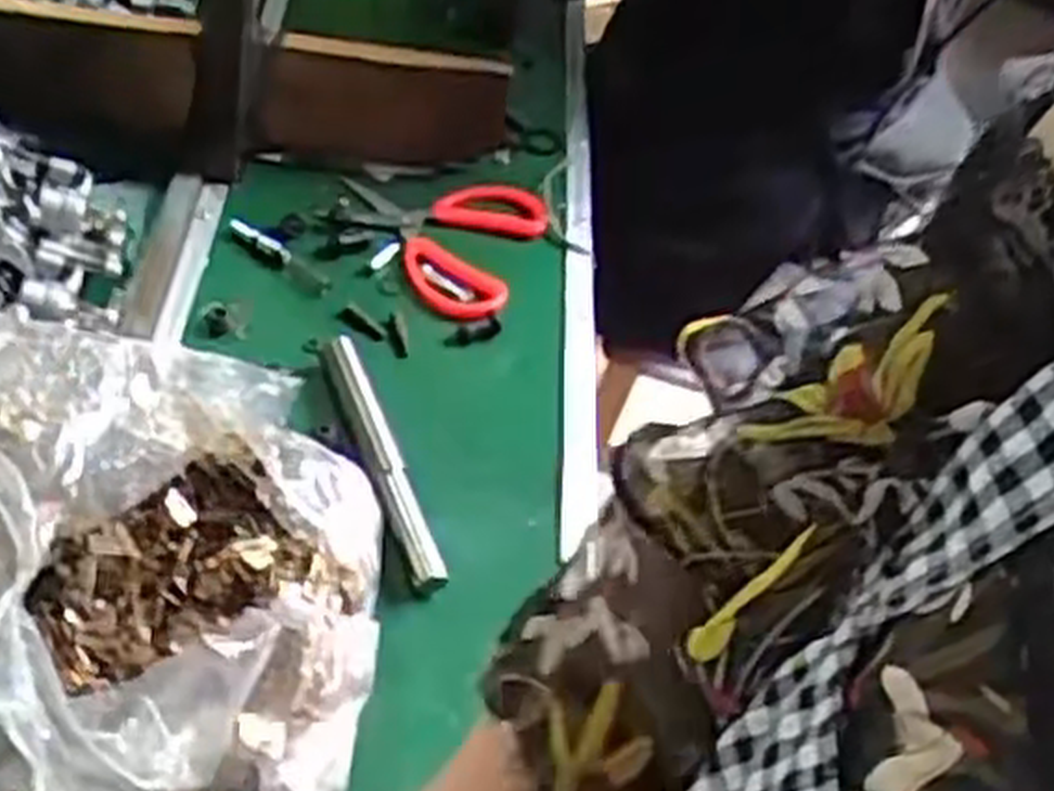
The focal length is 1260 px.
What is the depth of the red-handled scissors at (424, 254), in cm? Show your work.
Edges: (334, 215), (551, 222)
Real size parallel to the image plane ≈ 15.4 cm
Size in pixels = √((551 − 334)² + (222 − 215)²) = 217 px
Depth = focal length × real size / size in pixels = 1260 × 15.4 / 217 = 89.4 cm
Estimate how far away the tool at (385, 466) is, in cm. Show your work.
Edges: (333, 338), (435, 591)
Real size parallel to the image plane ≈ 16.4 cm
Size in pixels = √((435 − 333)² + (591 − 338)²) = 273 px
Depth = focal length × real size / size in pixels = 1260 × 16.4 / 273 = 75.7 cm
